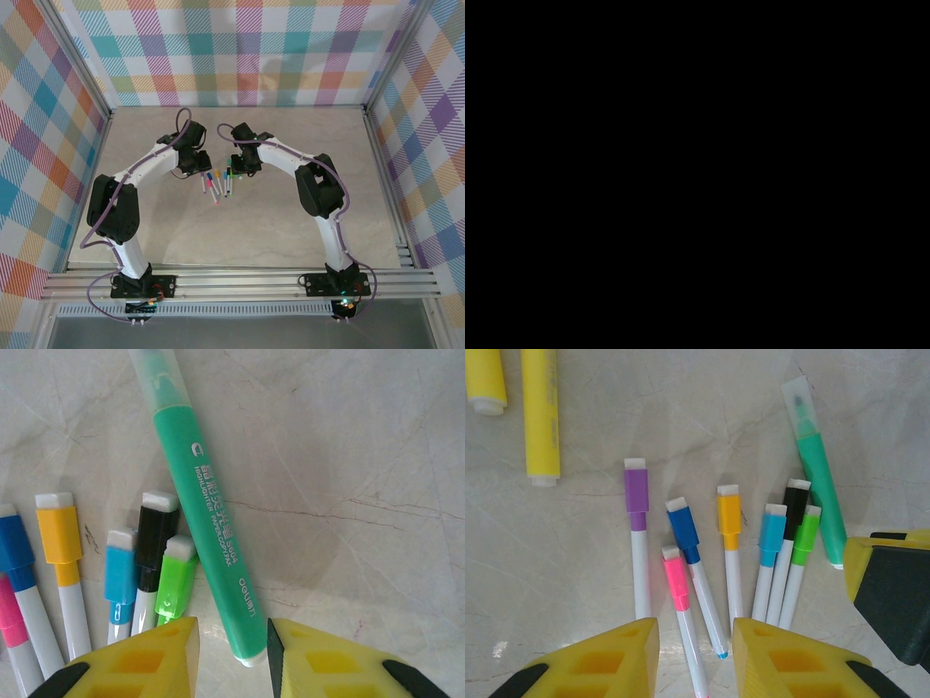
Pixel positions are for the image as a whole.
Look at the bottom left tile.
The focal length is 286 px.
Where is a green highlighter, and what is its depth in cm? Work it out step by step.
Location: (207, 510)
Opposite edges: (183, 510), (222, 496)
Apparent span = √((222 - 183)² + (510 - 496)²) = 41 px
True span ≈ 1.5 cm
Depth = focal length × true span / apparent span = 286 × 1.5 / 41 = 10.5 cm
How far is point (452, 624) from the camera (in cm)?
9.9
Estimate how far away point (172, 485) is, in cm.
11.5
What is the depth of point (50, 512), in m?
0.118
